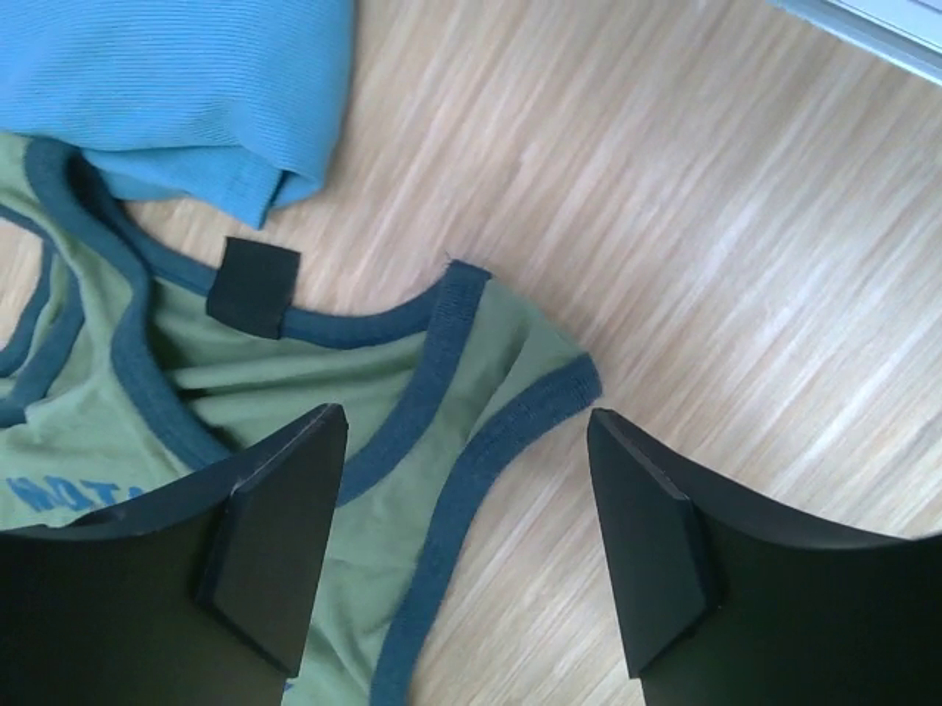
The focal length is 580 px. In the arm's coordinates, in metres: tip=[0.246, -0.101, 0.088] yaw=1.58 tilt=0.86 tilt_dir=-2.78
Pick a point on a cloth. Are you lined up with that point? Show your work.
Cloth: pixel (211, 102)
Spot straight below the gripper: (524, 391)
Offset right in the picture ~ -0.112 m
Offset up in the picture ~ 0.103 m
Picture right, in the arm's axes = (cos(yaw), sin(yaw)) = (cos(1.58), sin(1.58)) = (-0.009, 1.000)
Picture up, in the arm's axes = (-sin(yaw), cos(yaw)) = (-1.000, -0.009)
Move = offset right * picture right + offset up * picture up = -0.112 * (-0.009, 1.000) + 0.103 * (-1.000, -0.009) = (-0.102, -0.113) m
New position = tip + move = (0.246, -0.101) + (-0.102, -0.113) = (0.144, -0.214) m
Distance to move = sqrt((-0.102)**2 + (-0.113)**2) = 0.152 m
Lined up (within 0.02 m)? 0.152 >= 0.02, so no
